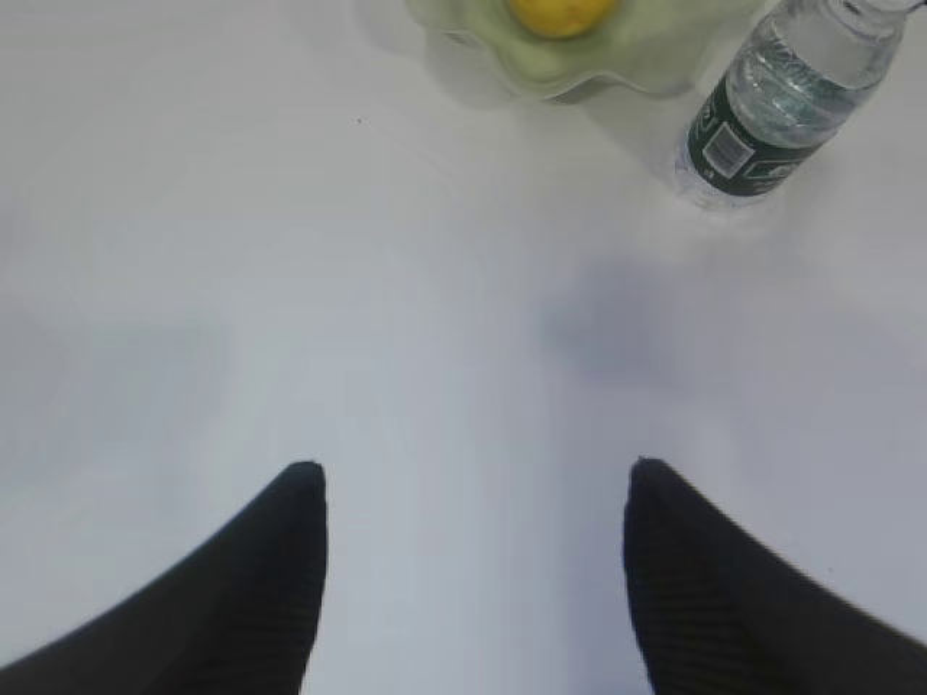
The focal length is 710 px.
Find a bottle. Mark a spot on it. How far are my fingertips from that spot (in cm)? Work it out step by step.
Where the fingertips would meet: at (476, 511), depth: about 12.0 cm
Bottle: at (774, 103), depth: about 31.9 cm
Ahead = object depth - fingertip depth = 31.9 - 12.0 = 19.9 cm
Right of the fingertips: about 13.5 cm
Down from the fingertips: about -12.9 cm
Total distance = sqrt(ahead^2 + right^2 + down^2) = sqrt(19.9^2 + 13.5^2 + (-12.9)^2) = 27.3 cm
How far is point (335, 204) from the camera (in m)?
0.410
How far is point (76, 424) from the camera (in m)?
0.373
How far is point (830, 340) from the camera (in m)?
0.400
